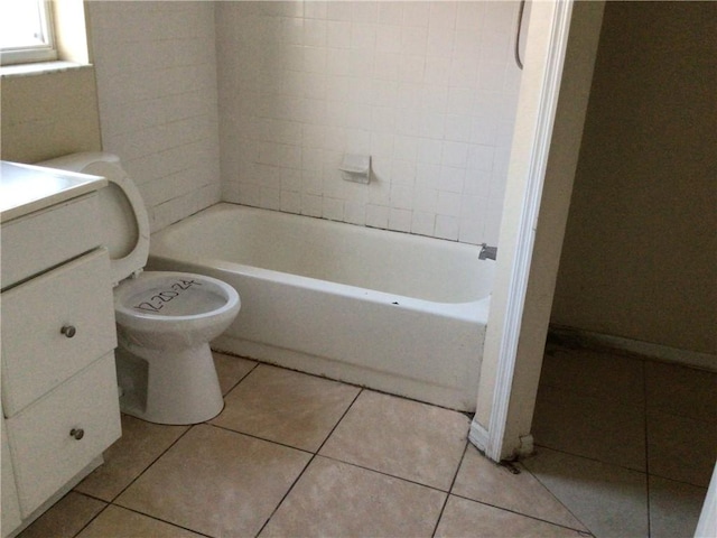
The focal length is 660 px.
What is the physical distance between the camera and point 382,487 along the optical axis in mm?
1952

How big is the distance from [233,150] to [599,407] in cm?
192

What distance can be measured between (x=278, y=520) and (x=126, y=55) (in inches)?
67.0

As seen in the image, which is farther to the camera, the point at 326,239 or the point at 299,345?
the point at 326,239

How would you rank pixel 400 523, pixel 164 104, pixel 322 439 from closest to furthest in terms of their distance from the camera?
pixel 400 523 → pixel 322 439 → pixel 164 104

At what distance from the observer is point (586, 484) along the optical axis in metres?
2.01

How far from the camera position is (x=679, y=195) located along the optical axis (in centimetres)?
254

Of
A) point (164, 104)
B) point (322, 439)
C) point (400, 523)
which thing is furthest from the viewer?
point (164, 104)

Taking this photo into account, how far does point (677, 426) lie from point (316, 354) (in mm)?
1312

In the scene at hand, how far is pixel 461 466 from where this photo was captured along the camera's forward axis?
205cm

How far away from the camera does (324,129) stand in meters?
2.87

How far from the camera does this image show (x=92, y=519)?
1.78 metres

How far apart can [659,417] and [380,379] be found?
3.32 ft

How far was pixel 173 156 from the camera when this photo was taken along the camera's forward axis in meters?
2.77

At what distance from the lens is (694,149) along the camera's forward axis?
2467mm

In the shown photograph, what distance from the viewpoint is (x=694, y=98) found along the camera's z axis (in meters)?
2.41

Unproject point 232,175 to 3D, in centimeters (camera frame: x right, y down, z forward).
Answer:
(-60, -44, 311)

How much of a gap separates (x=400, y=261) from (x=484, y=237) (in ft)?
1.23

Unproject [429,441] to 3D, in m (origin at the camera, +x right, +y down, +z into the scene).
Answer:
(0.23, 0.57, 2.16)

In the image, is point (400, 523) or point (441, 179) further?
point (441, 179)

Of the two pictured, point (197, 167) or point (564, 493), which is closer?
point (564, 493)

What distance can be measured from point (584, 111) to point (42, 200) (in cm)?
137

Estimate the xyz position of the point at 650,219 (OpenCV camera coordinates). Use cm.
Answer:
(115, -20, 259)
